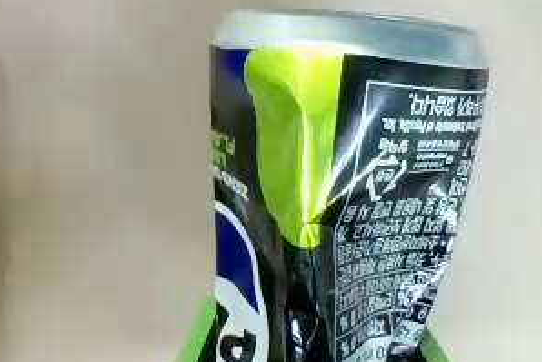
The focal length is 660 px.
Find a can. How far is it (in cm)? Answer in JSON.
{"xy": [346, 261], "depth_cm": 10.4}
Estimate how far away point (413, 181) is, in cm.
10.3
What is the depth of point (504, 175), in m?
0.21
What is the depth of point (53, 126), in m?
0.18
